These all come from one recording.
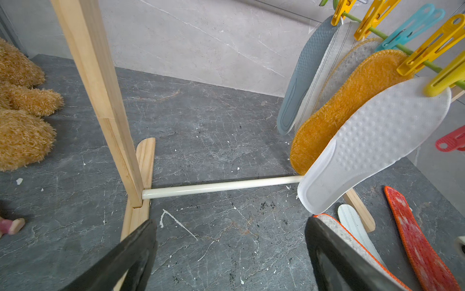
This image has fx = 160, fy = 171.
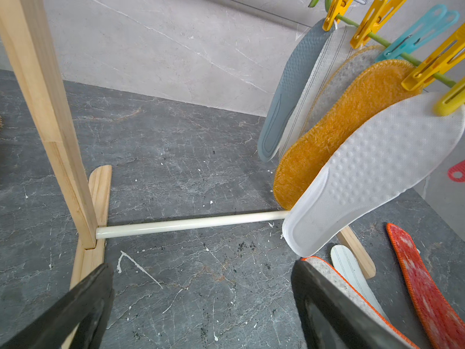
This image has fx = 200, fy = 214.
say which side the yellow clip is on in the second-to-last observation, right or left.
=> right
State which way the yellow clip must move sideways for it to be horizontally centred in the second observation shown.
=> left
